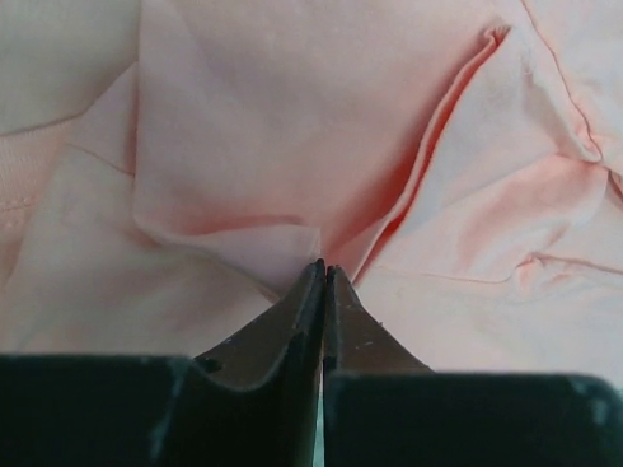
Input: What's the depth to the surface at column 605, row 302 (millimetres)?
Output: About 313 millimeters
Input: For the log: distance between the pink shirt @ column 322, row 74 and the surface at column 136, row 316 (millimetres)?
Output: About 97 millimeters
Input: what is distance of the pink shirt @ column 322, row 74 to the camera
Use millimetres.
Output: About 158 millimeters
